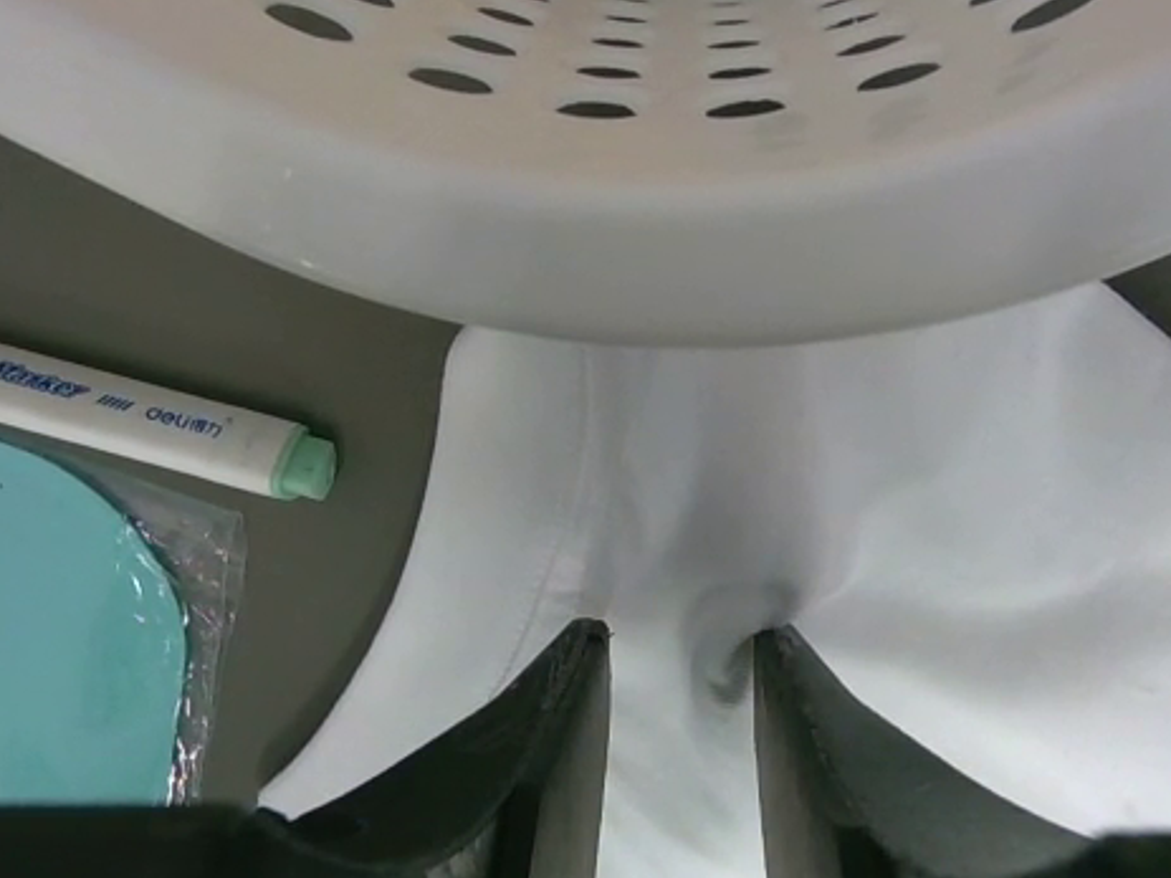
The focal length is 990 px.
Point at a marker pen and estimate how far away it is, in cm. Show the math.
Pixel: (77, 401)
Opposite edges: (77, 444), (97, 371)
Size in pixels = √((97 - 77)² + (444 - 371)²) = 76 px
Actual size ≈ 1.2 cm
Distance from the camera = focal length · actual size / size in pixels = 990 · 1.2 / 76 = 15.6 cm
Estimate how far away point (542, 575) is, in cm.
17.0
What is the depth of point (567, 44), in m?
0.094
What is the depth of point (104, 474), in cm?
17.3
